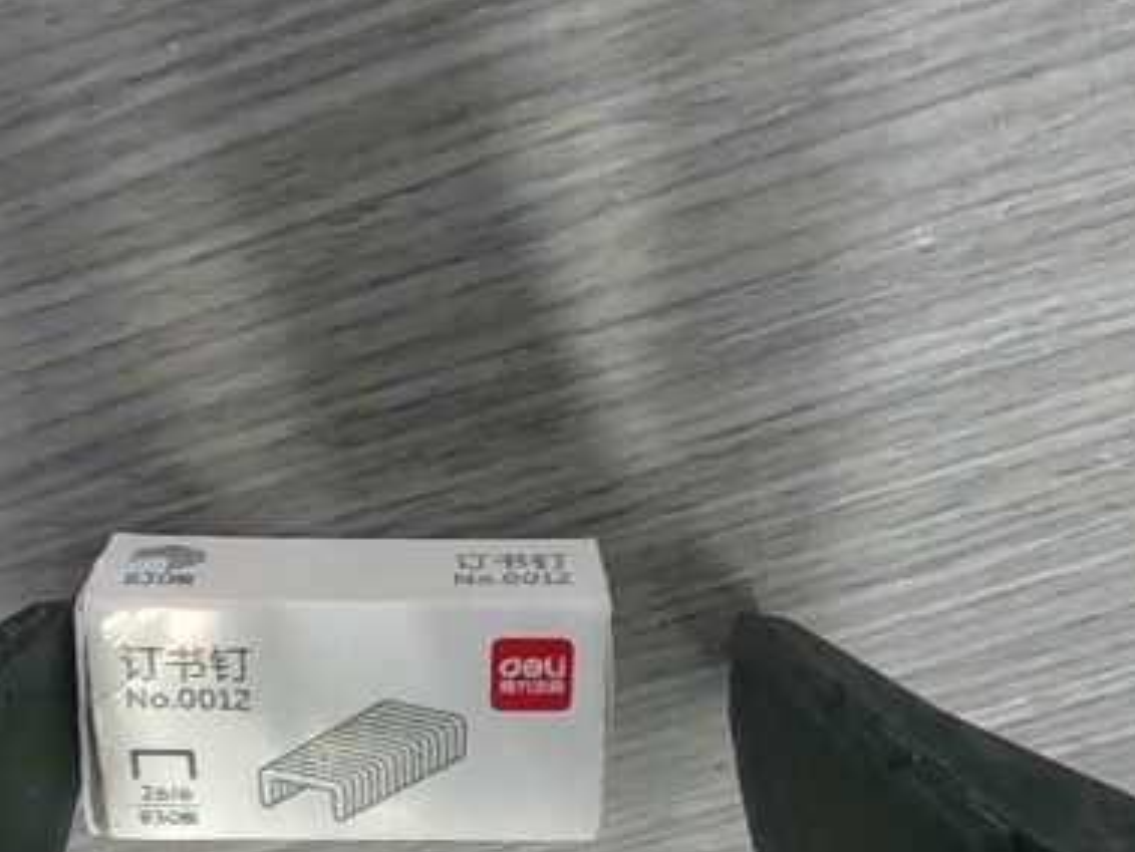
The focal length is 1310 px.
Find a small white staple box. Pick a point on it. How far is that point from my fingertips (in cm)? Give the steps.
Where the fingertips would meet: at (408, 631), depth: about 14.9 cm
Small white staple box: at (347, 690), depth: about 13.0 cm
Ahead = object depth - fingertip depth = 13.0 - 14.9 = -1.9 cm
Right of the fingertips: about -0.6 cm
Down from the fingertips: about 0.4 cm
Total distance = sqrt(ahead^2 + right^2 + down^2) = sqrt((-1.9)^2 + (-0.6)^2 + 0.4^2) = 2.0 cm
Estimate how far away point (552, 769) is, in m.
0.133
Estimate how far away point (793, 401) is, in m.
0.140
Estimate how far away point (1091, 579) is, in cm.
14.8
